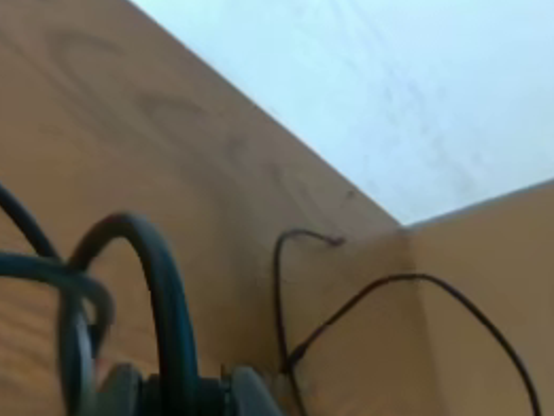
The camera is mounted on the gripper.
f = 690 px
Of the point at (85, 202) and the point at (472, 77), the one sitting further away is the point at (472, 77).
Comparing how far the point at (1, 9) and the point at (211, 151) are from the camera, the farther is the point at (211, 151).
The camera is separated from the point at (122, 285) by 46.2 cm.
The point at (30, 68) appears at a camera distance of 44.6 cm.
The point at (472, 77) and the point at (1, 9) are 56.3 cm apart.
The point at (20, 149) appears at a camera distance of 41.2 cm.
